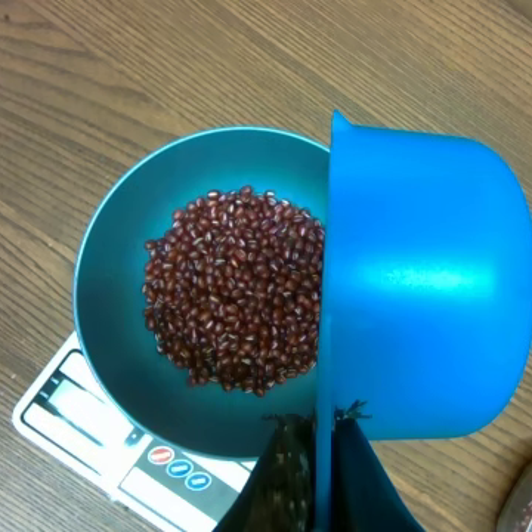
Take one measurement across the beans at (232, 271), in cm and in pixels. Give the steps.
True size ≈ 11.9 cm
Edge pixels: (226, 390), (237, 191)
Size in the image = √((237 - 226)² + (390 - 191)²) = 199 px
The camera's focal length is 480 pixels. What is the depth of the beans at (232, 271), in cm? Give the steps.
Depth = focal length · true size / size in the image = 480 · 11.9 / 199 = 28.7 cm
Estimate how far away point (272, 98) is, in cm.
35.6
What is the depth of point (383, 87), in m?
0.373
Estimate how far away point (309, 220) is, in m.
0.297
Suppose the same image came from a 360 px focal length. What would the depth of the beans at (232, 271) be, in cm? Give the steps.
Depth = focal length · true size / size in the image = 360 · 11.9 / 199 = 21.5 cm
